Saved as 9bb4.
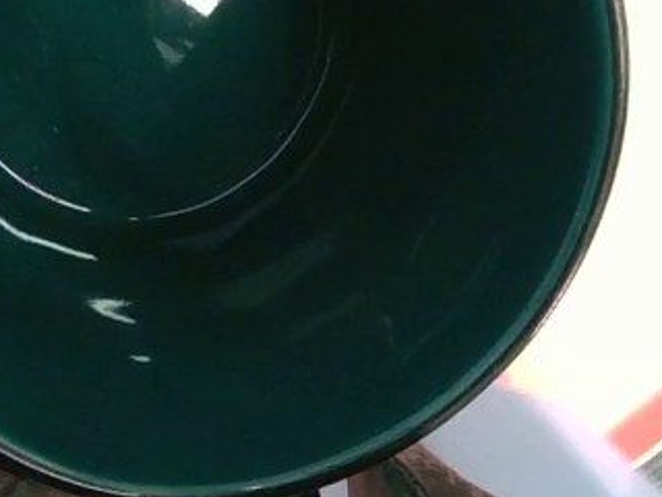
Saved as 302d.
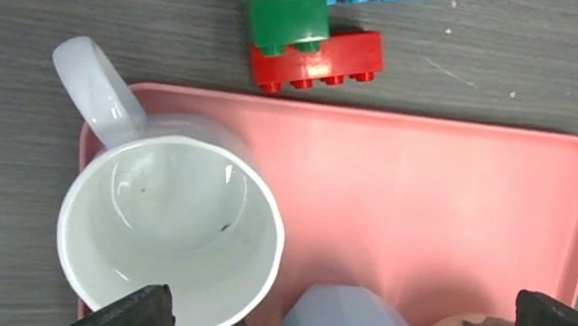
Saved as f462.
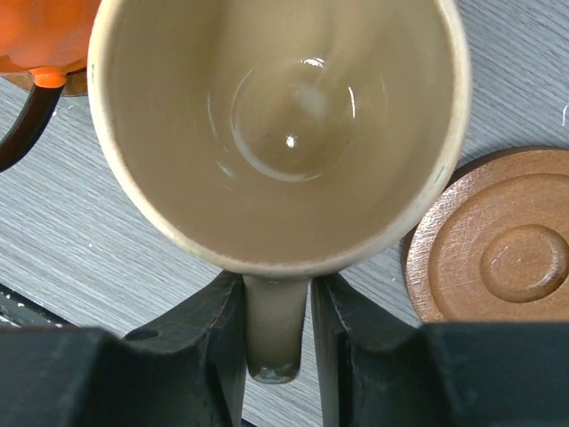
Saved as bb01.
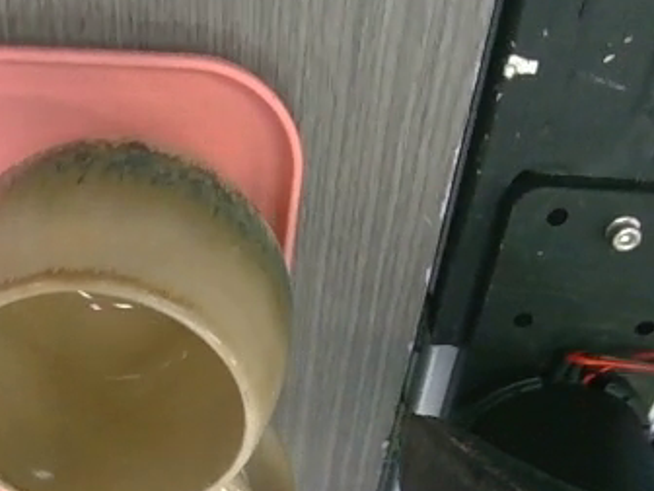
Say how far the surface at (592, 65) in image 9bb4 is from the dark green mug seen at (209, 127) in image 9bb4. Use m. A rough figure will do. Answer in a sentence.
It comes to 0.06 m.

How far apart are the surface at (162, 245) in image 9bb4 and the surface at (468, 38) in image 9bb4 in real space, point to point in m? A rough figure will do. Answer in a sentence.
My estimate is 0.05 m.

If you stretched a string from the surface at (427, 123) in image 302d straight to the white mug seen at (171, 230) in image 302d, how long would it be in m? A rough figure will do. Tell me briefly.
roughly 0.16 m

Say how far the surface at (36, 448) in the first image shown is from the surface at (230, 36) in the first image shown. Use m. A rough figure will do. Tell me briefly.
Straight line: 0.08 m.

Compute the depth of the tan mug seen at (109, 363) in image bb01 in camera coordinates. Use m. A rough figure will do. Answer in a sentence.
It's about 0.26 m away.

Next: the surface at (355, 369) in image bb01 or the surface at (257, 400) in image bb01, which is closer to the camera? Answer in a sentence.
The surface at (257, 400) in image bb01 sits closer.

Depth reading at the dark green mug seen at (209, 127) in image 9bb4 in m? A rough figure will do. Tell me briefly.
Roughly 0.14 m from the viewpoint.

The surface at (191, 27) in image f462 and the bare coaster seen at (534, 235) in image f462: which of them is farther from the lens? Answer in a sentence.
The bare coaster seen at (534, 235) in image f462 is the more distant one.

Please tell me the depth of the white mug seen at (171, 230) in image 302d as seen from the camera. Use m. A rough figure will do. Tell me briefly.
Approximately 0.32 m.

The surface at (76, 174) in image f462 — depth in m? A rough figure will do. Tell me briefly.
Depth: 0.21 m.

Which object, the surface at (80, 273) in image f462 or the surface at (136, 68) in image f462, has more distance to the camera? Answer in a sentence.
The surface at (80, 273) in image f462 is further.

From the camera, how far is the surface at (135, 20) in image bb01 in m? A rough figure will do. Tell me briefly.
0.25 m, roughly.

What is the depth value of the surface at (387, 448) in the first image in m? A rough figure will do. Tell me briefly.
Roughly 0.10 m from the viewpoint.

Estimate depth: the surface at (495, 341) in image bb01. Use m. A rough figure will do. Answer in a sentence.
It's 0.31 m away.

